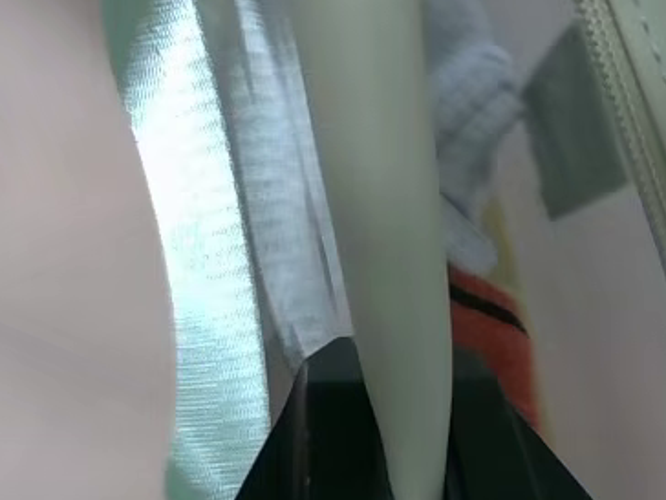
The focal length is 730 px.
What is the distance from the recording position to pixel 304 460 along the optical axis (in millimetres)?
65

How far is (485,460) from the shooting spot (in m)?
0.066

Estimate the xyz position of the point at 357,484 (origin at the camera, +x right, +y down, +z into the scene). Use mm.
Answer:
(2, 20, 63)

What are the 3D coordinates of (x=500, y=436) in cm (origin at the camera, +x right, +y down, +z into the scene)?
(1.6, 1.7, 6.7)

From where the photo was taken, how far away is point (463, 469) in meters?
0.065

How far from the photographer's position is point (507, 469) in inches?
2.56

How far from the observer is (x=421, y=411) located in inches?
2.63

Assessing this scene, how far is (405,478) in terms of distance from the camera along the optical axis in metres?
0.065

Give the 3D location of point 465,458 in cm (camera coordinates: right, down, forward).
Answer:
(1.2, 1.9, 6.5)

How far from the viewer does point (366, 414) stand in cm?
6.8

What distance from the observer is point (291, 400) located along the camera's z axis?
0.235ft

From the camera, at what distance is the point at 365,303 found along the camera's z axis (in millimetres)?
67
